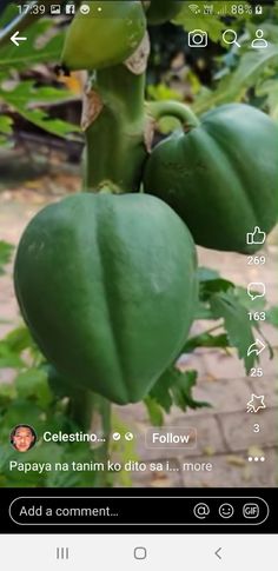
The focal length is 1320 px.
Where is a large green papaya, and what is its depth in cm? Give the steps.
Location: (108, 289)
Edges: (92, 194), (125, 402)
Size in the image = sqrt((125 - 92)^2 + (402 - 194)^2) = 211 px
Real size: about 16.5 cm
Depth = focal length * real size / size in the image = 1320 * 16.5 / 211 = 103.2 cm
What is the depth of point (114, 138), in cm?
111.4
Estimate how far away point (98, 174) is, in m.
1.131
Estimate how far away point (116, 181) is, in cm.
112.0
